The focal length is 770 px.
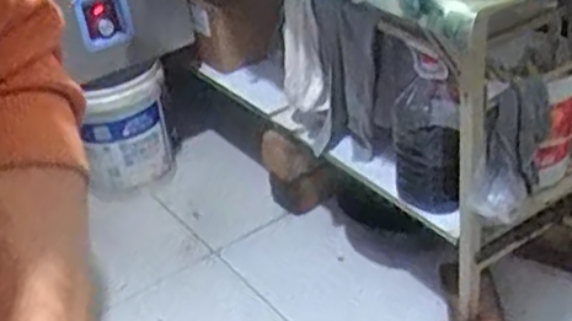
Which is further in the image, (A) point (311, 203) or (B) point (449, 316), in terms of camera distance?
(A) point (311, 203)

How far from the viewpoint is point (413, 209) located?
1.66 metres

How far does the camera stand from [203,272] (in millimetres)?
2015

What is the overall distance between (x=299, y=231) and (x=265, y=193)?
10.54 inches

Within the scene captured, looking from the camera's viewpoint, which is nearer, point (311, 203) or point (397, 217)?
point (397, 217)

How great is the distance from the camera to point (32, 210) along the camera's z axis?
346 millimetres

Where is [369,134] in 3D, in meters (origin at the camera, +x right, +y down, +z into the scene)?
(0.192, -0.059, 1.749)

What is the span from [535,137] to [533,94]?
92 millimetres

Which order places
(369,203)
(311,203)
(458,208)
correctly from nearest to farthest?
(458,208)
(369,203)
(311,203)

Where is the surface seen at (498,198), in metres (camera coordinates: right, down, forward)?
(0.400, 0.072, 1.423)

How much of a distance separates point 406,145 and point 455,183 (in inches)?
6.51

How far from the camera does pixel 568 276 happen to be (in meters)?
1.79

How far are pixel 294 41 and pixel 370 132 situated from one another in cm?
28.1

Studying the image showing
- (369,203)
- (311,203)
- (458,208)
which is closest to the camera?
(458,208)

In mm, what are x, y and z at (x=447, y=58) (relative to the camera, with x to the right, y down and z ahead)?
(304, -193, 1432)

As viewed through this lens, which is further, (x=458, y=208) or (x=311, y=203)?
(x=311, y=203)

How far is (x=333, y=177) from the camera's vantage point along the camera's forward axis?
2036mm

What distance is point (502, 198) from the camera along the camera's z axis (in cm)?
143.1

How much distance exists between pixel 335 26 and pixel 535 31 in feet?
1.50

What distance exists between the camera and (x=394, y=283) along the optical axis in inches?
74.24

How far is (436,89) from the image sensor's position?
1514 mm

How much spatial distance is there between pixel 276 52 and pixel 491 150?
2.824 feet

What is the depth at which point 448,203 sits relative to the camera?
5.112 ft
